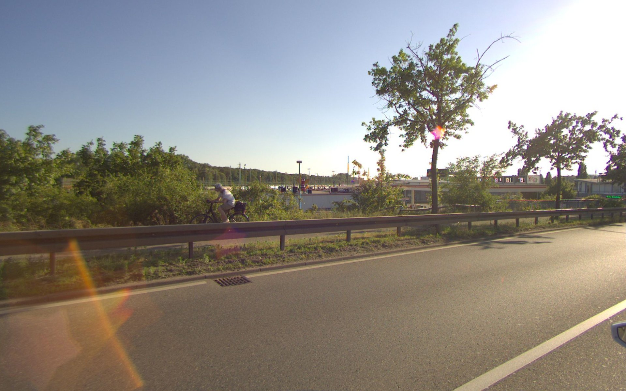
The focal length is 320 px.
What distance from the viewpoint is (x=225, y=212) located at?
9308 mm

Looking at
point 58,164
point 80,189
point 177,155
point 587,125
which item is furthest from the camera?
point 587,125

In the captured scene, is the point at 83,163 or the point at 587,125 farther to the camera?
the point at 587,125

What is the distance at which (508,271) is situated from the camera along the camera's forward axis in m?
6.23

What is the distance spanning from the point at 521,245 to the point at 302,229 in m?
6.80

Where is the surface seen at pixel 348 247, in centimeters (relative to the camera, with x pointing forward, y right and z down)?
(759, 77, 112)

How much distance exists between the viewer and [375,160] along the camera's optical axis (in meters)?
16.7

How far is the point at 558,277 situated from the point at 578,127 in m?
16.0

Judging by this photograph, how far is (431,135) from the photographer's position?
11.7 m

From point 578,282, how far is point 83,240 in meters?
8.11

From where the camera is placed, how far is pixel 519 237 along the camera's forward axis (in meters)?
11.0

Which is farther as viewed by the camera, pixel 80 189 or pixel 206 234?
pixel 80 189

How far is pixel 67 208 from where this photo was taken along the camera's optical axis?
8.93 metres

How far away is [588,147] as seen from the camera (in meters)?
19.0

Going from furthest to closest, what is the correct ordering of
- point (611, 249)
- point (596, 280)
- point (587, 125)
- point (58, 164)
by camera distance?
point (587, 125) → point (58, 164) → point (611, 249) → point (596, 280)

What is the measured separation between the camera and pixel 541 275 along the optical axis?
605 centimetres

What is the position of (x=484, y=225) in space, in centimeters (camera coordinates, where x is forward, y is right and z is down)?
(1293, 679, 108)

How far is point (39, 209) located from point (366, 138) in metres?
10.2

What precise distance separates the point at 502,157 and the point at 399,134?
10.8m

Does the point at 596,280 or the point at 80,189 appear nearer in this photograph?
the point at 596,280

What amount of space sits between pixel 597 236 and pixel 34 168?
1877cm

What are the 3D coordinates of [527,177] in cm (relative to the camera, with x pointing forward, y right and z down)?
(3975, 2628, -249)

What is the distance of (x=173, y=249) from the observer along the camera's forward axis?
693 centimetres
